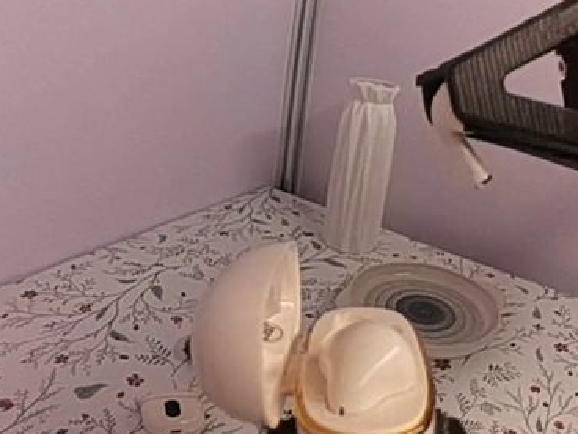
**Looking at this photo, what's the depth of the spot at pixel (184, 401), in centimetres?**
approximately 43.6 cm

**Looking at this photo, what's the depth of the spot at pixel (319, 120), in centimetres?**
approximately 92.8 cm

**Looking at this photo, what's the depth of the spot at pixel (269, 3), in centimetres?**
approximately 80.9 cm

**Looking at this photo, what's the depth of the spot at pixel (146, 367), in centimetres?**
approximately 50.4 cm

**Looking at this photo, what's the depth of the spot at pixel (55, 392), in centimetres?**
approximately 45.0 cm

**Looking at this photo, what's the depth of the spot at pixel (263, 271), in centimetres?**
approximately 8.7 cm

